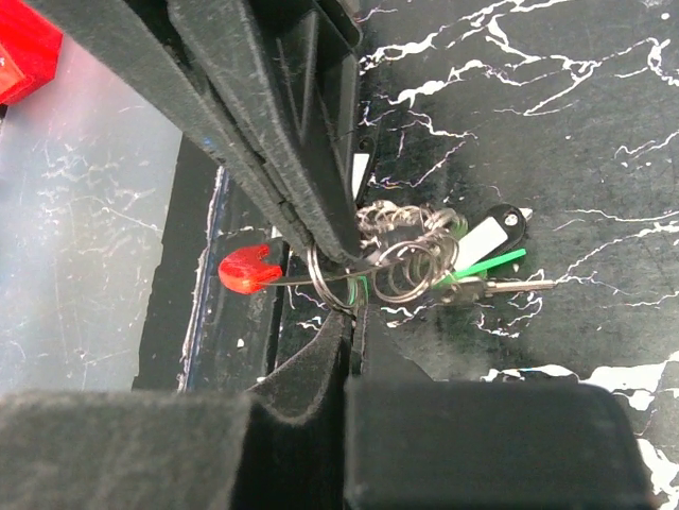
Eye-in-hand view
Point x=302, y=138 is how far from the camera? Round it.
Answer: I'd estimate 13 centimetres.
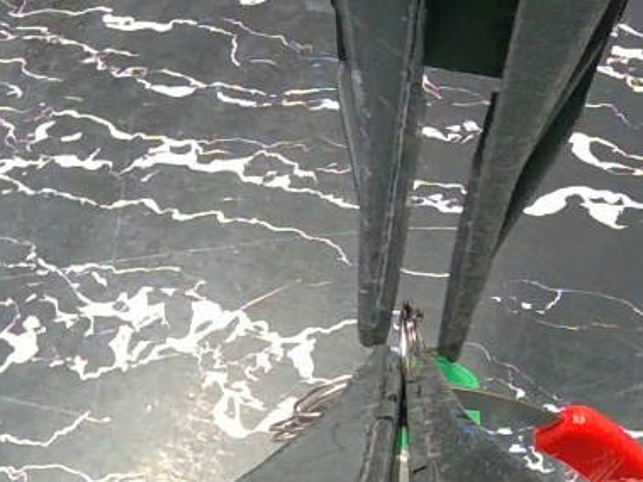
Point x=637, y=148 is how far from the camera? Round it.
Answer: I'd estimate 37 centimetres.
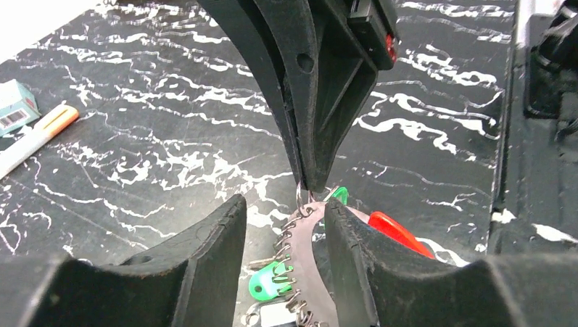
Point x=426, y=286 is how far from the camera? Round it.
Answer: I'd estimate 4 centimetres.
